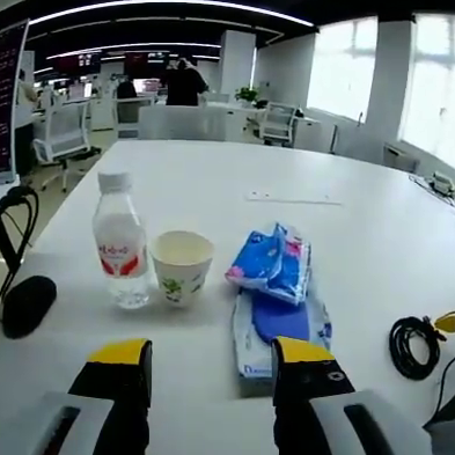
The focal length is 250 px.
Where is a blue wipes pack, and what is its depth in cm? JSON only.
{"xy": [270, 265], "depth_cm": 32.8}
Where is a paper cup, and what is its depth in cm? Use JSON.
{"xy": [180, 252], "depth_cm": 28.6}
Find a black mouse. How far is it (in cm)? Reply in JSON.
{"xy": [28, 300], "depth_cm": 24.5}
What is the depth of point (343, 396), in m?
0.058
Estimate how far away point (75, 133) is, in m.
2.197
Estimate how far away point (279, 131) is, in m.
3.301
